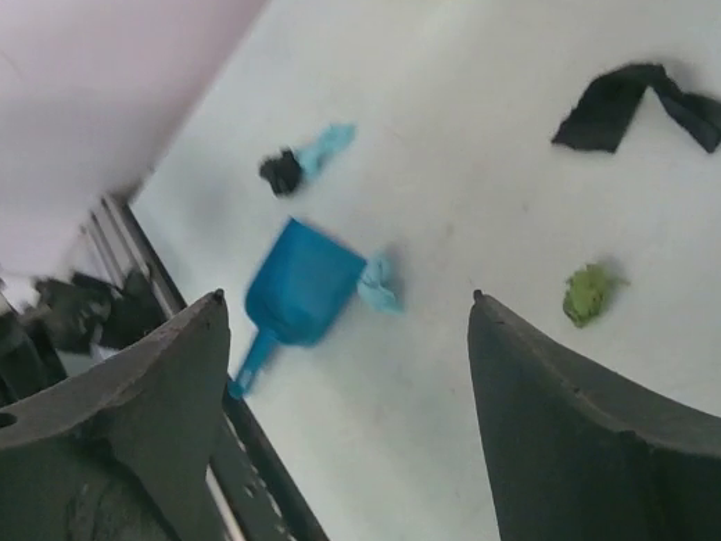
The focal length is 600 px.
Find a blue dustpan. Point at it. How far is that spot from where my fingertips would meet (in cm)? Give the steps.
Where the fingertips would meet: at (347, 305), depth ≈ 14.9 cm
Blue dustpan: at (302, 289), depth ≈ 62.1 cm
Ahead = object depth − fingertip depth = 62.1 − 14.9 = 47.2 cm
Right of the fingertips ≈ -5.2 cm
Down from the fingertips ≈ 3.7 cm
Straight-line distance = √(ahead² + right² + down²) = √(47.2² + (-5.2)² + 3.7²) = 47.6 cm
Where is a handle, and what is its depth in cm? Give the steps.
Position in the image: (265, 341)
Edges: (233, 397), (269, 333)
Apparent span = √((269 − 233)² + (397 − 333)²) = 73 px
Actual span ≈ 7.4 cm
Distance = focal length × actual span ÷ apparent span = 600 × 7.4 ÷ 73 = 60.8 cm
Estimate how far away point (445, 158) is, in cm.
56.7
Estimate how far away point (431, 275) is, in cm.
53.1
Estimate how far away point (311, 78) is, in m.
0.738
